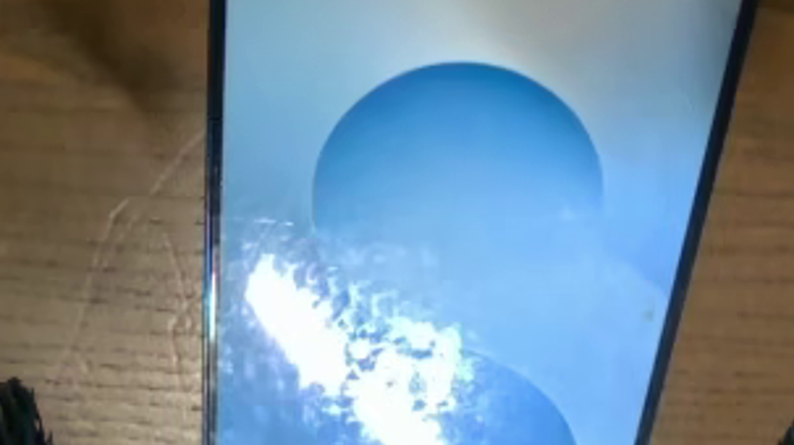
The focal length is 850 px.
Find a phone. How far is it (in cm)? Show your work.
Pixel: (480, 24)
Endpoints: (208, 237), (693, 249)
Span in the image = √((693 − 208)² + (249 − 237)²) = 485 px
Real span ≈ 7.4 cm
Depth = focal length × real span ÷ span in the image = 850 × 7.4 ÷ 485 = 13.0 cm
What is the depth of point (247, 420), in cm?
14.2
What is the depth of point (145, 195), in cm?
13.5
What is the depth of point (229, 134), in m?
0.123
